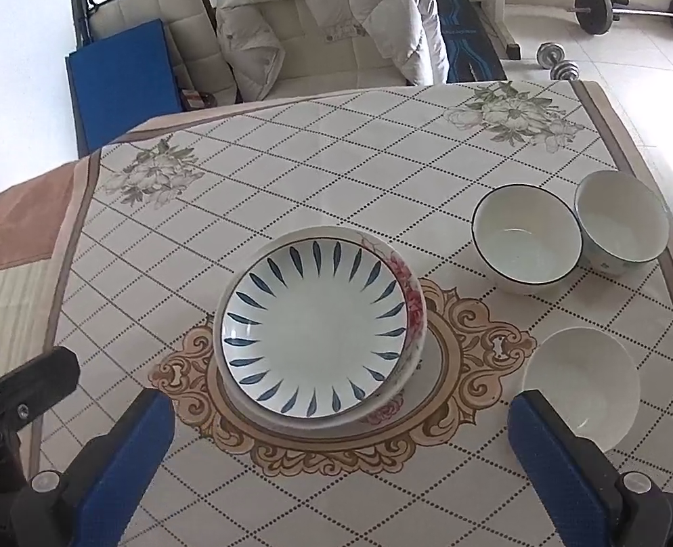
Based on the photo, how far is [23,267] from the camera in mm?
577

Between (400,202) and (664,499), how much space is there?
1.470 ft

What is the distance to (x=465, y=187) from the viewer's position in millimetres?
479

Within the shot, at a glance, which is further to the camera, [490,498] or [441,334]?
[441,334]

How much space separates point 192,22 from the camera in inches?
38.71

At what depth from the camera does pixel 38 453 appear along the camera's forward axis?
0.41 metres

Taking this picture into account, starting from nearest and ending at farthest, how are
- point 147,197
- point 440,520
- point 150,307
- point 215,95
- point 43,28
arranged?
1. point 440,520
2. point 150,307
3. point 147,197
4. point 43,28
5. point 215,95

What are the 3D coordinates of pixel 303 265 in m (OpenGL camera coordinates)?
(-0.034, 0.008, -0.436)

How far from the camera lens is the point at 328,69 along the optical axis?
1083 mm

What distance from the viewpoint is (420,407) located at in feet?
1.23

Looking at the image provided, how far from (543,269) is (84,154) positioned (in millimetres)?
1178

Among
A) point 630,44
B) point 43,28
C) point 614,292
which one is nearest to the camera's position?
point 614,292

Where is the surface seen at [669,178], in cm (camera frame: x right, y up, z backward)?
(130.0, 37.5, -122.0)

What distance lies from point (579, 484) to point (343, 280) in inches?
14.05

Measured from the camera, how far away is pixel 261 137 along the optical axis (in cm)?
58.3

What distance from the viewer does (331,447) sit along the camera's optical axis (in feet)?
1.22

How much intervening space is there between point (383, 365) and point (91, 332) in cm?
38.7

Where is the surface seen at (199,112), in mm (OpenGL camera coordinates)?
(-234, 276, -650)

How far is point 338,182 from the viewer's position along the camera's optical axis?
516 millimetres

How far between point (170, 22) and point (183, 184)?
30.12 inches

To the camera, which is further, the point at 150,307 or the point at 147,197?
the point at 147,197

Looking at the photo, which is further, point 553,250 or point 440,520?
point 553,250

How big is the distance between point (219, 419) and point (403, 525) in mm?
212
